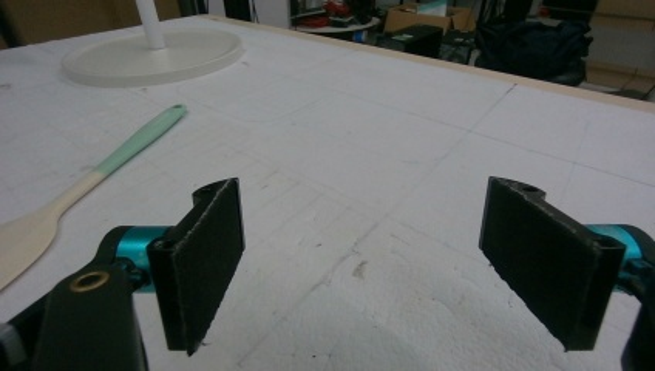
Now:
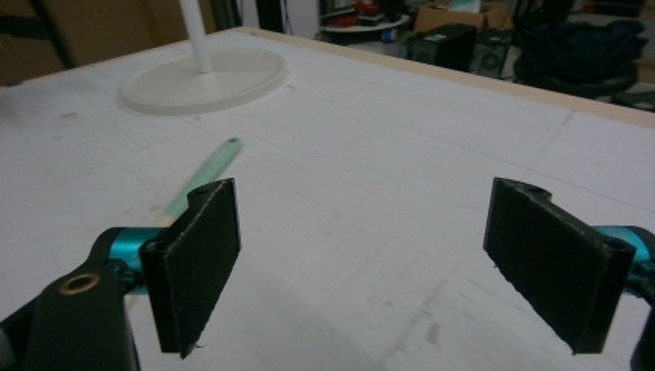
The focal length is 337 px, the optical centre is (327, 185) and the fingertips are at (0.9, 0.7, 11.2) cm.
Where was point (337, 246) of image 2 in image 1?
[273, 197]
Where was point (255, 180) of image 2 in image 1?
[197, 141]
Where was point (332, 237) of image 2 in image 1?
[269, 189]
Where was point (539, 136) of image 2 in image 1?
[482, 104]
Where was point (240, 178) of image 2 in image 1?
[181, 140]
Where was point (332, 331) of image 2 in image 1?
[259, 270]
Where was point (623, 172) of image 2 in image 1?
[555, 133]
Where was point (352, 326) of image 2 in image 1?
[280, 266]
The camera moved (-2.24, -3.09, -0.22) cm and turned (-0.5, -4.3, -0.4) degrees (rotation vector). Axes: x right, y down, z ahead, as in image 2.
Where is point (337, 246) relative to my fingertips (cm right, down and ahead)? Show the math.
Same point in image 1: (273, 197)
Lens distortion: small
Corrected for the turn = (273, 197) rotated by (0.5, 4.3, 0.4) degrees = (299, 194)
Disparity in y = 194 − 246 = -52 px
Pixels from centre = 194 − 185 = 9 px
Depth = (focal length × move down − pixels from centre × move ahead) / disparity = (337 × (-3.09) − 9 × (-0.22)) / (-52) = (-1041.33 − (-1.98)) / (-52) = -1039.35 / (-52) = 20.0 cm
Right of the camera = (x − centre x) × depth / focal length = (337 − 327) × 20.0 / 337 = 0.6 cm
Down from the camera = (y − centre y) × depth / focal length = (246 − 185) × 20.0 / 337 = 3.6 cm
Offset = (right, down, depth) − fingertips = (0.6, 3.6, 20.0) − (0.9, 0.7, 11.2) = (-0.3, 2.9, 8.8) cm
Between the fingers? no
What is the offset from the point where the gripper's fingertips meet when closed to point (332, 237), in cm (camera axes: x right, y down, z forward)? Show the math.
Same point in image 1: (269, 189)
Lens distortion: small
Corrected for the turn = (269, 189) rotated by (0.5, 4.3, 0.4) degrees = (295, 186)
Disparity in y = 186 − 237 = -51 px
Pixels from centre = 186 − 185 = 1 px
Depth = (focal length × move down − pixels from centre × move ahead) / disparity = (337 × (-3.09) − 1 × (-0.22)) / (-51) = (-1041.33 − (-0.22)) / (-51) = -1041.11 / (-51) = 20.4 cm
Right of the camera = (x − centre x) × depth / focal length = (332 − 327) × 20.4 / 337 = 0.3 cm
Down from the camera = (y − centre y) × depth / focal length = (237 − 185) × 20.4 / 337 = 3.1 cm
Offset = (right, down, depth) − fingertips = (0.3, 3.1, 20.4) − (0.9, 0.7, 11.2) = (-0.6, 2.4, 9.2) cm
Between the fingers? no
